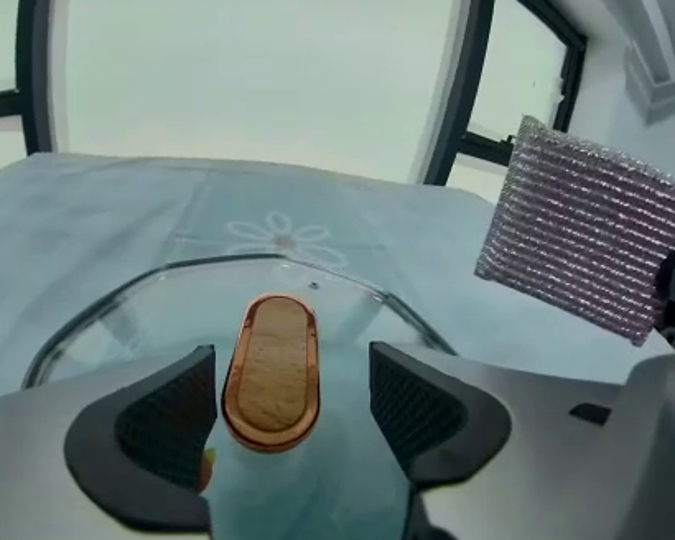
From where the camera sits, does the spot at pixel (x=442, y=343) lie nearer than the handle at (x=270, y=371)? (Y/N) N
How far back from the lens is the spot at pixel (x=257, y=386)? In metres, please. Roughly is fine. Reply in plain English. Measured from the camera, the spot at pixel (x=257, y=386) is 0.09 metres away.
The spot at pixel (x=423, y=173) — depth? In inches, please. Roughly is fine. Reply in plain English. The spot at pixel (x=423, y=173) lies at roughly 42 inches from the camera.
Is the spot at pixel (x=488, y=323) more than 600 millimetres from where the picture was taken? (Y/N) N
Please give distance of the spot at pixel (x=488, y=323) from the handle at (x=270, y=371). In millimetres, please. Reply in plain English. The handle at (x=270, y=371) lies at a distance from the spot at pixel (x=488, y=323) of about 264 millimetres.
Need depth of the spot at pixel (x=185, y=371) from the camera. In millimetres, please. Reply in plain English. The distance between the lens and the spot at pixel (x=185, y=371) is 68 millimetres.
